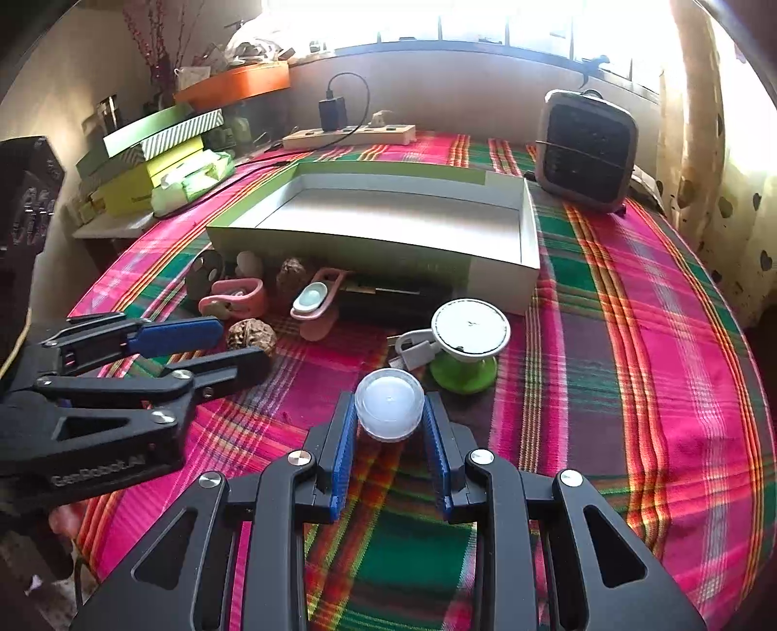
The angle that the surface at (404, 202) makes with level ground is 2 deg.
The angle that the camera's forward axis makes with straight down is 44 deg.
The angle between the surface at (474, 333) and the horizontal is 1 deg.
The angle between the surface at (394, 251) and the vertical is 2 deg.
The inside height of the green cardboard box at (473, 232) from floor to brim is 3.5 centimetres.
